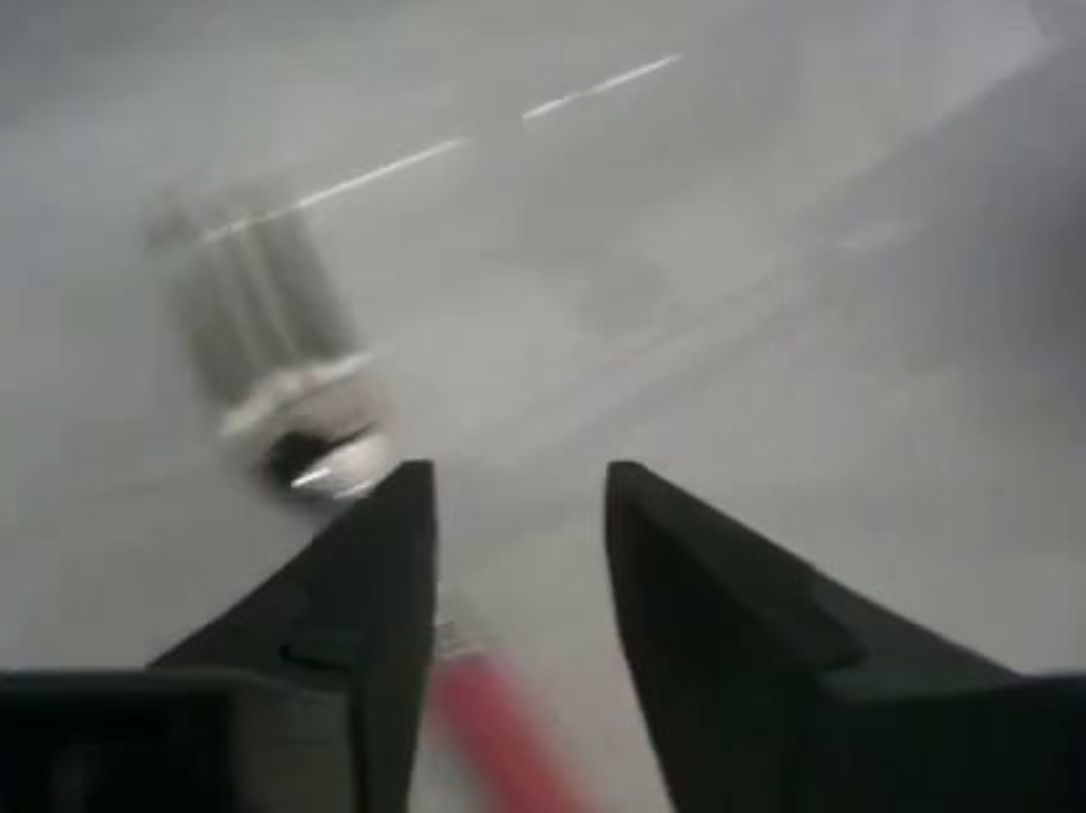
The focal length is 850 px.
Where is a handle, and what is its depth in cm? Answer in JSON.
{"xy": [497, 722], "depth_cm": 15.1}
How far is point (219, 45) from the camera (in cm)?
14.9
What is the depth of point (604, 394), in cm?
16.6
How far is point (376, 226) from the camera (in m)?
0.155
